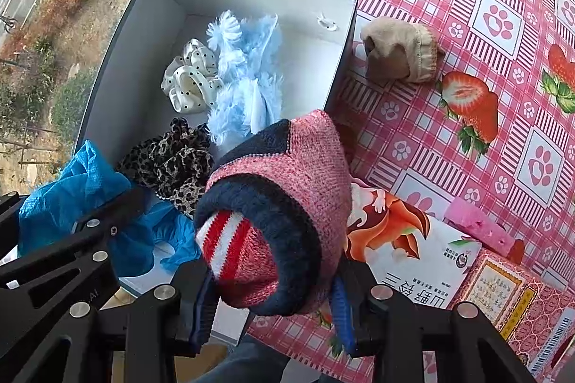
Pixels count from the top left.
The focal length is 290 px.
**need width of the pink knitted hat near [270, 219]**
Around 5.1 cm.

